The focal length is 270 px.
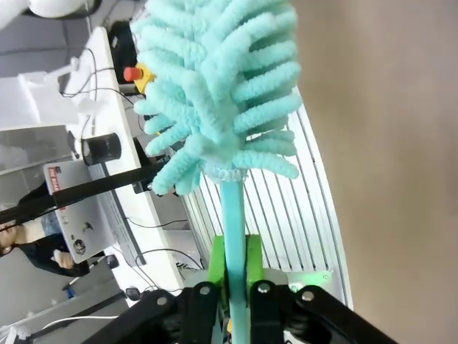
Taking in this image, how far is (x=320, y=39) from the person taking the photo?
0.909 feet

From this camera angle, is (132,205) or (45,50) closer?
(132,205)

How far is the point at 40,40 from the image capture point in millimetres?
2583

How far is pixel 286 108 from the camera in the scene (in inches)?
3.57

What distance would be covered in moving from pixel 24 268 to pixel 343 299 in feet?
7.67

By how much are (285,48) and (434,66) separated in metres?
0.23

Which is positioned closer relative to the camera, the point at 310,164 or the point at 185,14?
the point at 185,14

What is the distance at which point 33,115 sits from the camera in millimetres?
576

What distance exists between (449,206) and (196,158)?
0.28 meters

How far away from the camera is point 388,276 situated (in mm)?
282

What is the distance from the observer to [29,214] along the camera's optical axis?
0.30 meters

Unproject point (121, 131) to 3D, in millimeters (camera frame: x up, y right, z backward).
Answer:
(116, -307, -712)

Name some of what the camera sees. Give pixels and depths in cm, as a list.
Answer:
- teal duster [224,85]: 8.5 cm

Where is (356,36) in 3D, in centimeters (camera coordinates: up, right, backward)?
(15.3, 14.2, -24.8)

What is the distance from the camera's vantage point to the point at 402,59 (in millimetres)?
222

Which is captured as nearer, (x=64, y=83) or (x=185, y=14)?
(x=185, y=14)

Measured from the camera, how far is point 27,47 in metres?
2.45

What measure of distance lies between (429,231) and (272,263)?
399 mm
